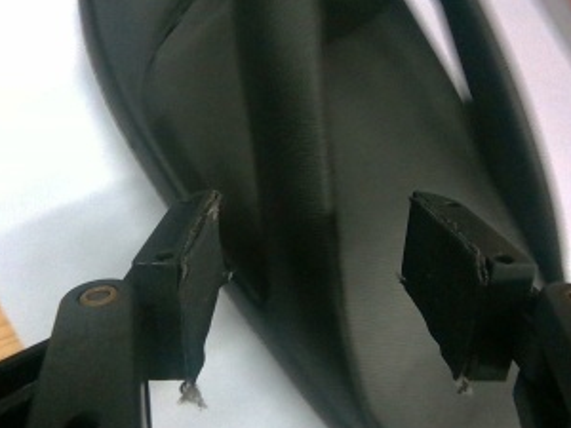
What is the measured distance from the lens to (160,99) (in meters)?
0.157

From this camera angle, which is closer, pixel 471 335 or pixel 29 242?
pixel 471 335

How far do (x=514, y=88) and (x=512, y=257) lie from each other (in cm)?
12.6

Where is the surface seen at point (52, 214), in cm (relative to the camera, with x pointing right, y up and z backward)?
(-8.8, 0.0, -15.4)

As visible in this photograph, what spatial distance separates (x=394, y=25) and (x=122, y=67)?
111 millimetres

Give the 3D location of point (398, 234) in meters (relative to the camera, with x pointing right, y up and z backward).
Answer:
(0.045, -0.008, -0.167)

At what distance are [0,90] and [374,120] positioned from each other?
0.146m

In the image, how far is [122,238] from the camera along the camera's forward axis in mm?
156

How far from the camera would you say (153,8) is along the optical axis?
6.21 inches

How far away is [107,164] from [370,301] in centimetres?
11.5

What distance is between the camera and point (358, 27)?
0.555 feet

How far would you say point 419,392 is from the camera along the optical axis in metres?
0.164

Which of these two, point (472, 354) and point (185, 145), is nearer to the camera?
point (472, 354)

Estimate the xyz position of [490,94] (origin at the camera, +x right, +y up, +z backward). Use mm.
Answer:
(84, 49, -170)

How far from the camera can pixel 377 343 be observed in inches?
6.42

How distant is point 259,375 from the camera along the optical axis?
6.24 inches

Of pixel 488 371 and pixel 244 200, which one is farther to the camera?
pixel 244 200

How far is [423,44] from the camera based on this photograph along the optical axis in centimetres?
17.2

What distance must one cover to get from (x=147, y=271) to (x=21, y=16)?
5.66 inches

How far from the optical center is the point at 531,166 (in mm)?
169

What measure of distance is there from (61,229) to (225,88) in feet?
0.271
